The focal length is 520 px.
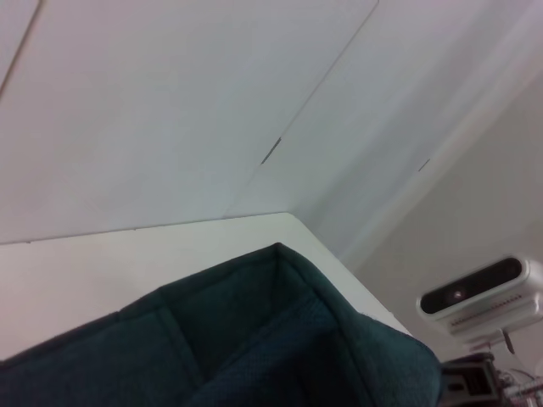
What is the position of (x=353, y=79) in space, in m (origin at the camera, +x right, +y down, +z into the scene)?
(0.115, -0.168, 0.688)

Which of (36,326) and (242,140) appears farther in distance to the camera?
(242,140)

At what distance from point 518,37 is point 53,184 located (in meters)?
0.965

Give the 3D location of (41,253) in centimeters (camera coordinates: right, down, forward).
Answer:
(-21.3, 4.5, 49.6)

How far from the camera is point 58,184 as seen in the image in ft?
1.519

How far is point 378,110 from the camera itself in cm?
83.5

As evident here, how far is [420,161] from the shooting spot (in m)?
1.277

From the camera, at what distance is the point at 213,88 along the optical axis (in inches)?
19.78

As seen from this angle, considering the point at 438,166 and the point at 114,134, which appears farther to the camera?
the point at 438,166

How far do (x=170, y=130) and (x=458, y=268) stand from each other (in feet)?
4.435

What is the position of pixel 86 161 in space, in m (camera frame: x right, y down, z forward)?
(-0.160, -0.040, 0.463)

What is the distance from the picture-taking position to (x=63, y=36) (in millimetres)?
353

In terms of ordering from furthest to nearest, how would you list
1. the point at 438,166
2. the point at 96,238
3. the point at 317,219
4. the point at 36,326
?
the point at 438,166, the point at 317,219, the point at 96,238, the point at 36,326

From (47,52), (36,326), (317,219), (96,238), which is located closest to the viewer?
(47,52)

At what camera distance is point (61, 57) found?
0.365 m

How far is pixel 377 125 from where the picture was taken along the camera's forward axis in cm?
88.4

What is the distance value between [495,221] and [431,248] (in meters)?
0.205

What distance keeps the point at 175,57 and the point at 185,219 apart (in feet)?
0.918

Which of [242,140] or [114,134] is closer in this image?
[114,134]

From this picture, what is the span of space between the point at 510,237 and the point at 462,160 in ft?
0.883

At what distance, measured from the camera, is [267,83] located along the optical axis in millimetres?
559

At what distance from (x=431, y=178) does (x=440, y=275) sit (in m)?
0.337

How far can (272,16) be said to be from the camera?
481 mm
